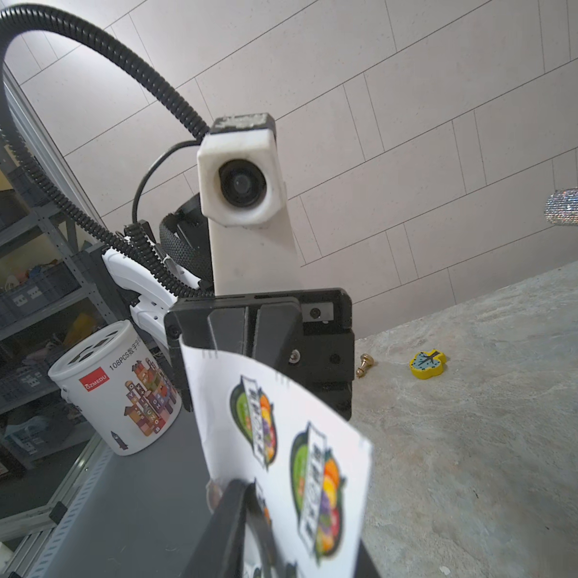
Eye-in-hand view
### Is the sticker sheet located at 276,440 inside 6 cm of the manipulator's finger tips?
yes

